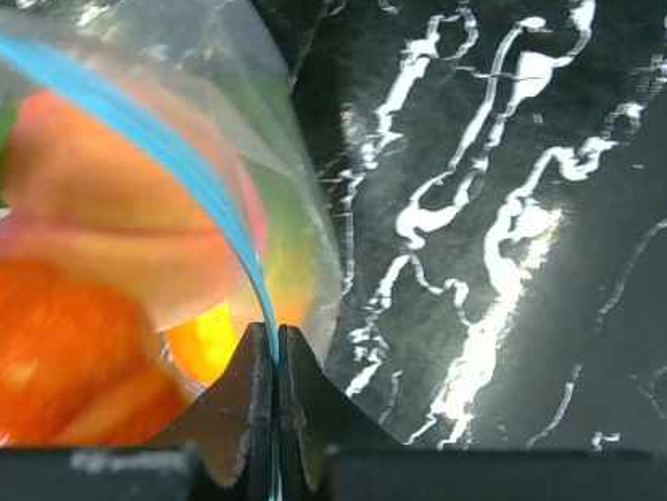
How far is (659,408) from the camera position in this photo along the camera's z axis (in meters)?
0.312

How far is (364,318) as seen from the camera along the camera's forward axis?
29.3cm

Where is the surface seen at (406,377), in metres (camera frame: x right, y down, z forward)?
(0.034, 0.060, 0.302)

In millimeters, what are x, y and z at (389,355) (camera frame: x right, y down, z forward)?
(26, 49, 298)

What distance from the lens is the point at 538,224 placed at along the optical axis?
11.21 inches

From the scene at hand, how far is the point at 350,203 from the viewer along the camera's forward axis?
0.912ft

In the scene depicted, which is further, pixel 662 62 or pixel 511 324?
pixel 511 324

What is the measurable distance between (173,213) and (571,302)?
7.94 inches

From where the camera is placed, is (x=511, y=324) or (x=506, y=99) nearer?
(x=506, y=99)

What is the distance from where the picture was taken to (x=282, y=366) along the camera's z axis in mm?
115

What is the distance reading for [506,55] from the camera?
10.41 inches

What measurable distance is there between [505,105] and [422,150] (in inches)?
1.50

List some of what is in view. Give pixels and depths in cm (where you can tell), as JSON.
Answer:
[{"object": "peach-pink fruit", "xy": [107, 219], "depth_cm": 16.2}, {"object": "bag", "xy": [292, 211]}]

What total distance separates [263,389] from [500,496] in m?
0.074

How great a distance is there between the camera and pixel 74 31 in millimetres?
251

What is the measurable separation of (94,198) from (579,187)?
20.7cm

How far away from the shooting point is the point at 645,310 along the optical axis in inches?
11.73

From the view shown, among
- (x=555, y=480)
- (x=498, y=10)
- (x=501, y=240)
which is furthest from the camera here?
(x=501, y=240)
